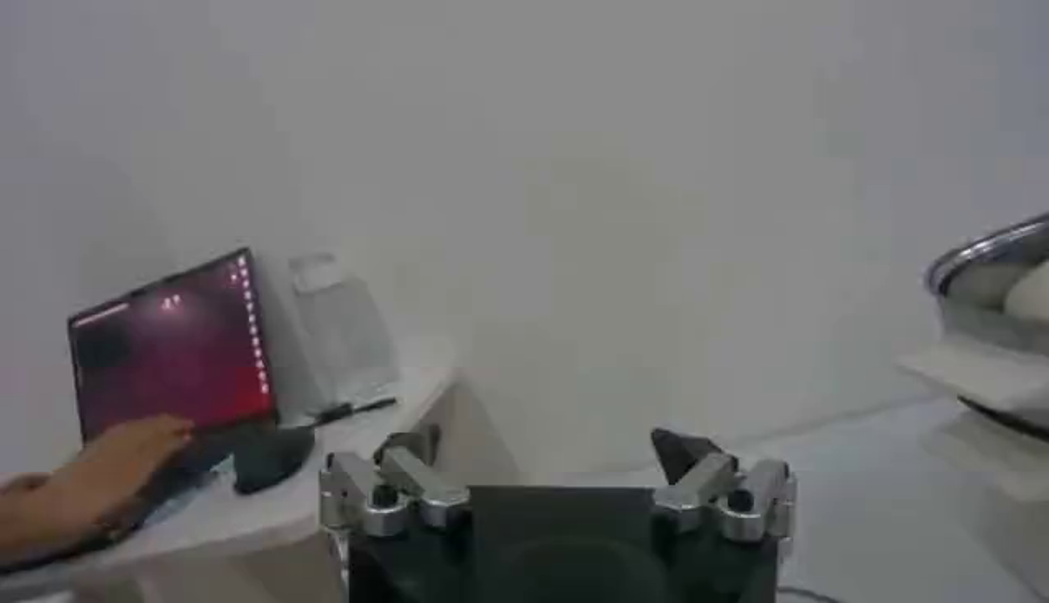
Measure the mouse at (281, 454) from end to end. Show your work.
Real size ≈ 8.1 cm
Endpoints: (236, 474), (313, 441)
Size in the image = sqrt((313 - 236)^2 + (474 - 441)^2) = 84 px
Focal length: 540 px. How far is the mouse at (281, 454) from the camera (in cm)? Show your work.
Depth = focal length * real size / size in the image = 540 * 8.1 / 84 = 52.1 cm
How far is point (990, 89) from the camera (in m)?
0.550
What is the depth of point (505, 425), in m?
0.754
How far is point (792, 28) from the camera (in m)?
0.575
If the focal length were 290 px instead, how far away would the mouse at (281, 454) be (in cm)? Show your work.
Depth = focal length * real size / size in the image = 290 * 8.1 / 84 = 28.0 cm
